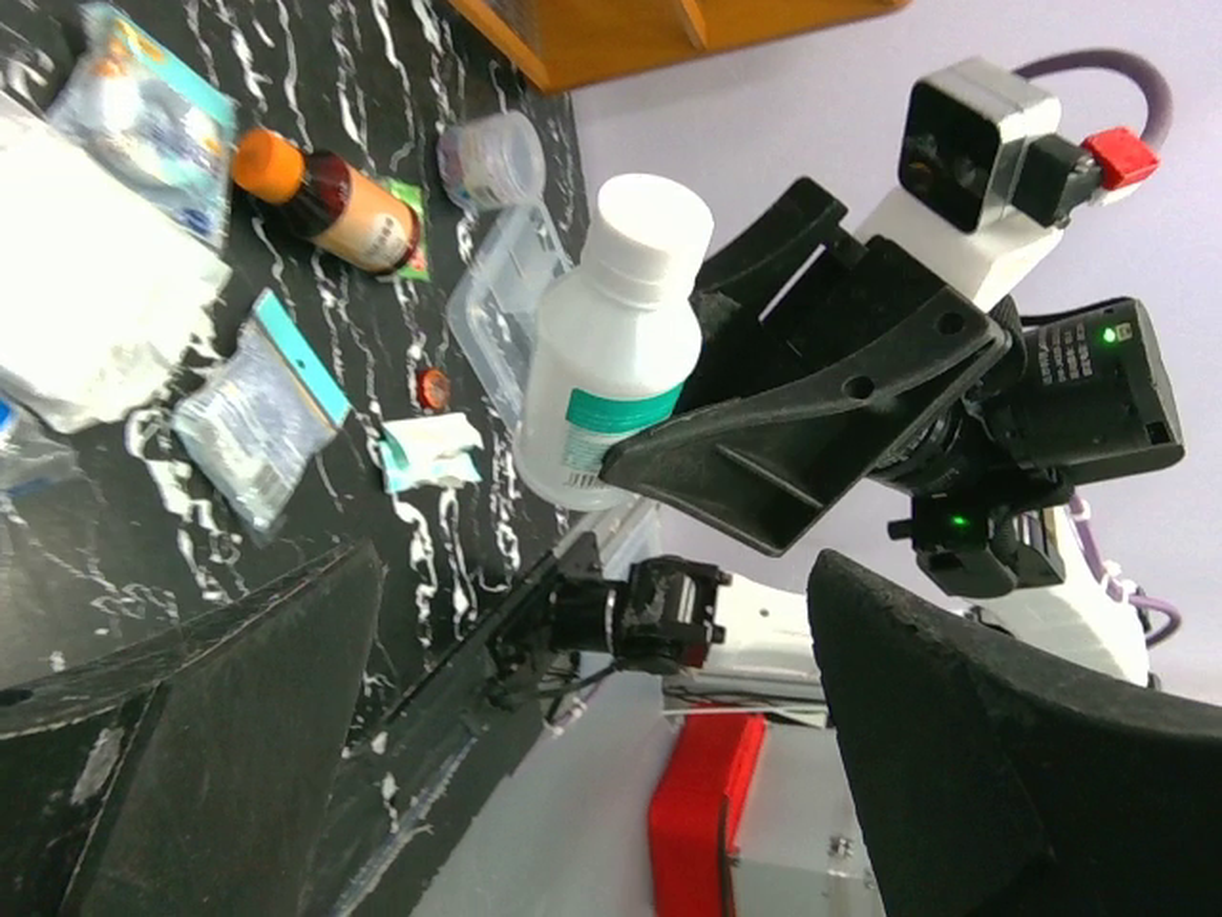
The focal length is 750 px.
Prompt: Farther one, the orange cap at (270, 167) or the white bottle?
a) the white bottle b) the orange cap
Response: b

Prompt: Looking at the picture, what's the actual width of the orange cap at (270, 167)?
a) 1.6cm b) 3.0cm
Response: b

